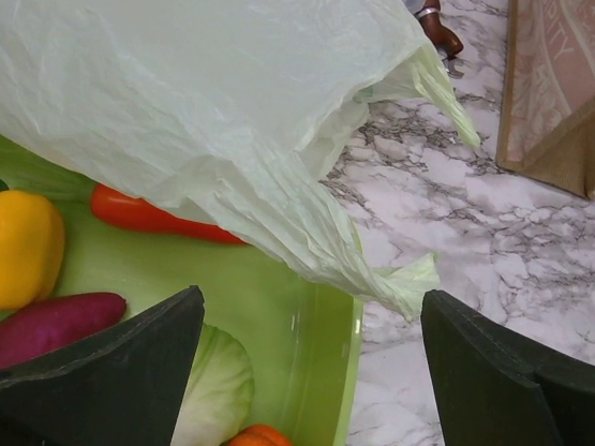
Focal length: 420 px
Would the left arm have the shorter reach to the red pepper located at (x=116, y=209), if arms stood at the photo's left and right edges?
yes
Which side of centre, left or right, is the only one the purple sweet potato is absent from?
right
Pushing the yellow pepper located at (x=25, y=236) from its right side in the image, would it travel toward the middle or the edge of the photo?
the edge
To move the red pepper located at (x=116, y=209) onto the spot of the cabbage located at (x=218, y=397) by the shortest path, which way does it go in the image, right or left?
right
Would a coin placed midway between the yellow pepper located at (x=25, y=236) and the cabbage be on the right of the cabbage in the photo?
no
Would the purple sweet potato be cut away before the middle if you cropped the photo bit by bit from its left side?
yes
